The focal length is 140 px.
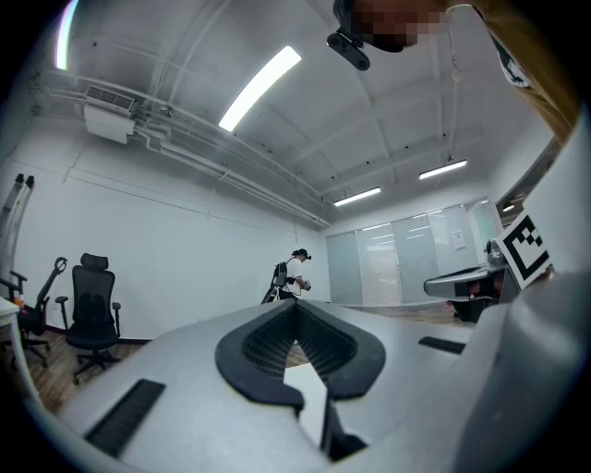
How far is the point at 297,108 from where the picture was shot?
192.7cm

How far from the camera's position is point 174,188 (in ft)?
5.959

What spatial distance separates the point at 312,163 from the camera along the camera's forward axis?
3.241m

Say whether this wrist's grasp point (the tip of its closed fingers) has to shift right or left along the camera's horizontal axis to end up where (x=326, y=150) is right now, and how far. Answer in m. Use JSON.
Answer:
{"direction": "right", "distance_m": 0.736}

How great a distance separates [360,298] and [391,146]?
166.06 inches

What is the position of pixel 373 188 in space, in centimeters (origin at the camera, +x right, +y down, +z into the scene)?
(182.3, -104.1, 285.4)

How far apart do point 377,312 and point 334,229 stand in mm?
2907

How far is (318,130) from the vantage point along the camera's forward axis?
2.366 m

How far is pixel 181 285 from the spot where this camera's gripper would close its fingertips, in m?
2.432

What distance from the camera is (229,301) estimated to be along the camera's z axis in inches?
87.08

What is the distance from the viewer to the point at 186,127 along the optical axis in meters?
1.479

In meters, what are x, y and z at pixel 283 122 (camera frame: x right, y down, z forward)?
(-0.201, -2.088, 2.181)

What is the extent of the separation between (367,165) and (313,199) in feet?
5.664

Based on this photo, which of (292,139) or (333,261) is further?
(333,261)

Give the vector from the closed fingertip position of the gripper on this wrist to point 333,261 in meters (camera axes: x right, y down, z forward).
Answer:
(1.353, 0.890, 4.483)

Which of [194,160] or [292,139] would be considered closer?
[194,160]

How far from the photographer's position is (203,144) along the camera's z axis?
206.7 centimetres

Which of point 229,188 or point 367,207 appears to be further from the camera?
point 367,207

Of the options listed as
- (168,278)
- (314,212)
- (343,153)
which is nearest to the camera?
(168,278)

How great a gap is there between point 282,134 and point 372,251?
386.6 cm

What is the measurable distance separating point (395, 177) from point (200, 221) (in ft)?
16.484

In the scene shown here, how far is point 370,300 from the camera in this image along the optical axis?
356.6 cm

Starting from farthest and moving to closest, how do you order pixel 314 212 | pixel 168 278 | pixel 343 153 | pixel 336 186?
pixel 314 212 → pixel 336 186 → pixel 343 153 → pixel 168 278

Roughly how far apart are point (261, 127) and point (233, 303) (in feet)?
10.920

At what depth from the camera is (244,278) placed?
2.532 meters

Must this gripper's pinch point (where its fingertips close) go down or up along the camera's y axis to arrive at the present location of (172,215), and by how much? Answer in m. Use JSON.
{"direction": "up", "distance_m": 0.344}

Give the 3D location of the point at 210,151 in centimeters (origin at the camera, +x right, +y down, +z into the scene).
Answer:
(-158.2, -157.6, 216.8)
